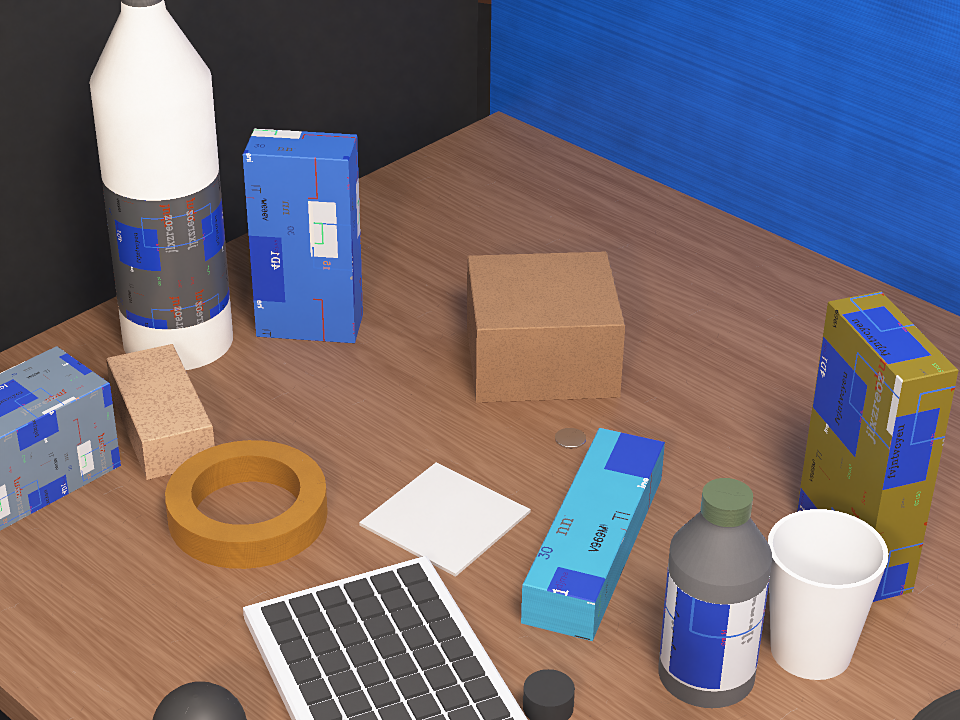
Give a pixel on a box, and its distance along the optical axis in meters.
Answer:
(304,234), 1.379 meters

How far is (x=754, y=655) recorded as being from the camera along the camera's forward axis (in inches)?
43.46

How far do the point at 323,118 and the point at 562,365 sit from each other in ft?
1.417

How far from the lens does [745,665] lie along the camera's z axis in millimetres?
1100

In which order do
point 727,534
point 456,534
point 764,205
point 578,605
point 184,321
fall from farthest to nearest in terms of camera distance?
point 764,205 → point 184,321 → point 456,534 → point 578,605 → point 727,534

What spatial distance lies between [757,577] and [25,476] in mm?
516

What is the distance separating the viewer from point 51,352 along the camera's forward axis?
128.8 centimetres

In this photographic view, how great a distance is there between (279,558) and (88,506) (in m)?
0.153

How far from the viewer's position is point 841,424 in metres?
1.169

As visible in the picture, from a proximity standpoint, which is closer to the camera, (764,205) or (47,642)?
(47,642)

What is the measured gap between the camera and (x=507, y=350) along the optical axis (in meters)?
1.344

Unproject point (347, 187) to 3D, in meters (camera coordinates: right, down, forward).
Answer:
(-0.101, -0.131, 1.350)

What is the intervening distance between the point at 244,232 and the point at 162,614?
0.546m

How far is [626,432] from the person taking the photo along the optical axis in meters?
1.343

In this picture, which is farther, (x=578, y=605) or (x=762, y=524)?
(x=762, y=524)

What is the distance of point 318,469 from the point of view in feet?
4.147

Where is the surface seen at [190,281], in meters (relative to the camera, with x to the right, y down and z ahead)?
(-0.221, -0.060, 1.358)

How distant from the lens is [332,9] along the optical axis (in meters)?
1.607
